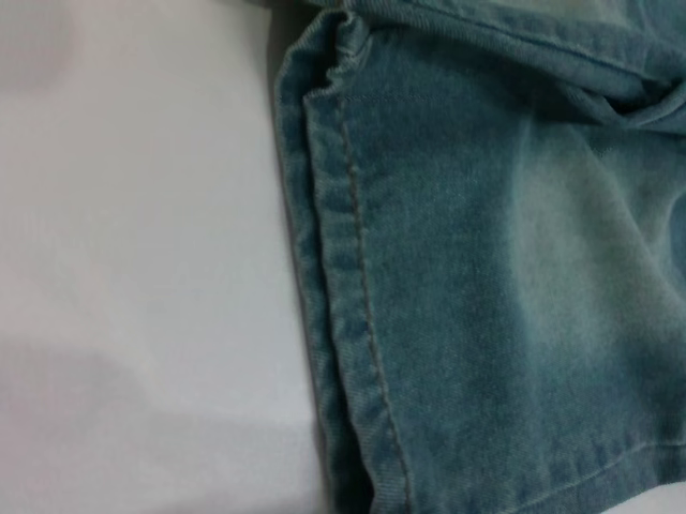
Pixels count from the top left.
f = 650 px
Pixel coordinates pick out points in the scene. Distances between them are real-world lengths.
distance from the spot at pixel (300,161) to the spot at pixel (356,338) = 0.054 m
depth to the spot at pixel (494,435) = 0.221 m
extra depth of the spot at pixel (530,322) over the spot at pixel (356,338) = 0.059 m
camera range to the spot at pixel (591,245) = 0.279 m
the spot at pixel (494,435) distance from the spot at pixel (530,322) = 0.049 m
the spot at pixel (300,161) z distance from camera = 0.189 m
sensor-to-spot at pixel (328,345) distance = 0.186 m
